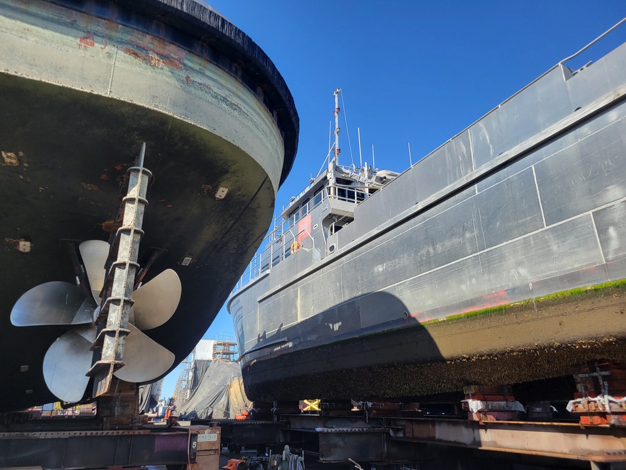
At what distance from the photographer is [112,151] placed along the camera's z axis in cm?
413

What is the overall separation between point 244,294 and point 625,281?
11.5 metres

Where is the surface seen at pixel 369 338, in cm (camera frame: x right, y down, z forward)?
(101, 184, 722)

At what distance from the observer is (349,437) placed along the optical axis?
6141mm

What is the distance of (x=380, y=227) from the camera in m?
7.65

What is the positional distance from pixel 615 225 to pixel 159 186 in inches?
197

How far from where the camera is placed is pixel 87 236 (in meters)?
5.06

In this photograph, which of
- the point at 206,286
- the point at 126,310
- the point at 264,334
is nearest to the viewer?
the point at 126,310

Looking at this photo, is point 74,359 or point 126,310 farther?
point 74,359

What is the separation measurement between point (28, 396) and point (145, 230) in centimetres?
460

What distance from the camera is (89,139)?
156 inches

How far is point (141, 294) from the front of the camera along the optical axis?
5.23 metres

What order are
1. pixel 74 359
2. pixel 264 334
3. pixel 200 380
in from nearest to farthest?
pixel 74 359 < pixel 264 334 < pixel 200 380

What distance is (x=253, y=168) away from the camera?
15.8 feet

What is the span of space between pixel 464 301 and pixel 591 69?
329 centimetres

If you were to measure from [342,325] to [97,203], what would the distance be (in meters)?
5.15

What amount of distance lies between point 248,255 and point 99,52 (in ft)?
12.6

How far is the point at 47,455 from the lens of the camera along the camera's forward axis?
13.9ft

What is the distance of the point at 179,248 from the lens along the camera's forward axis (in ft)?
19.1

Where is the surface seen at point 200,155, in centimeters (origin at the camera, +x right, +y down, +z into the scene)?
(-123, -87, 441)

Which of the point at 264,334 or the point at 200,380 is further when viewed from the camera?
the point at 200,380

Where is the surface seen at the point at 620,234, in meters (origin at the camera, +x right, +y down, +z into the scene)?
(3.19, 0.00, 4.19)

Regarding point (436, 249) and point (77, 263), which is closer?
point (77, 263)
